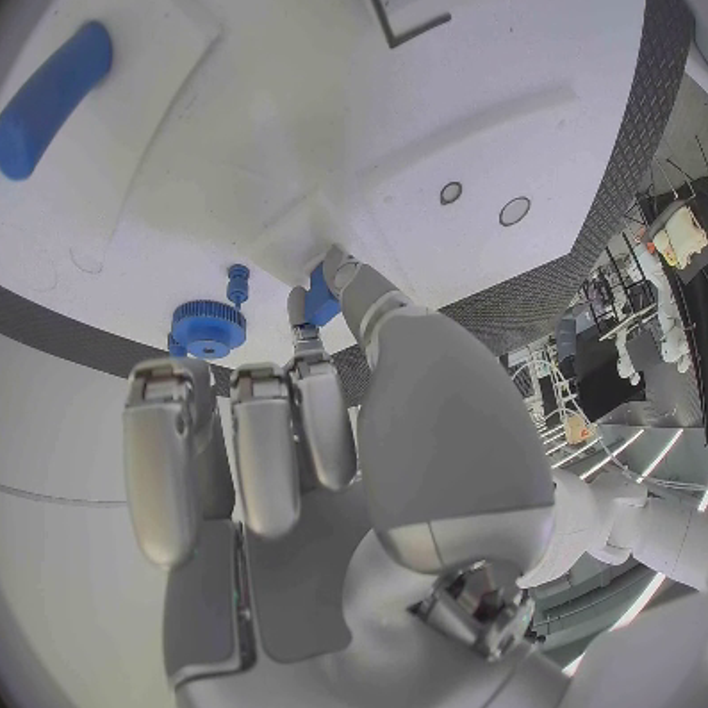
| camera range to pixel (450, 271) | 17.4 cm. |
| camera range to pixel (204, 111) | 6.1 cm. |
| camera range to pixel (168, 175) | 7.6 cm. |
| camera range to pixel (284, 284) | 16.1 cm. |
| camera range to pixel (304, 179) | 9.7 cm. |
